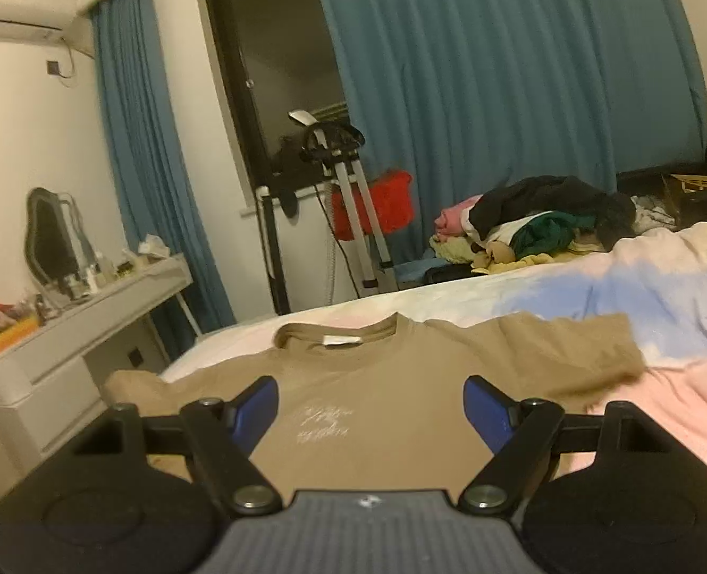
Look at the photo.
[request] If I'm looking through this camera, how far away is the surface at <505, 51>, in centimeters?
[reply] approximately 132.1 centimeters
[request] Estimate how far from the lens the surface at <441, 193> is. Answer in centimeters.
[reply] approximately 158.1 centimeters
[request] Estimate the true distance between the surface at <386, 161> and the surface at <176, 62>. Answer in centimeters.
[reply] approximately 123.3 centimeters
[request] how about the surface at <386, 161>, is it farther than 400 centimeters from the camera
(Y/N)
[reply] N
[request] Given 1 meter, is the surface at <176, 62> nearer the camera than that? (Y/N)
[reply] N
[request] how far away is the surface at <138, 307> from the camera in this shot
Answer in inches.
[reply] approximately 57.8 inches
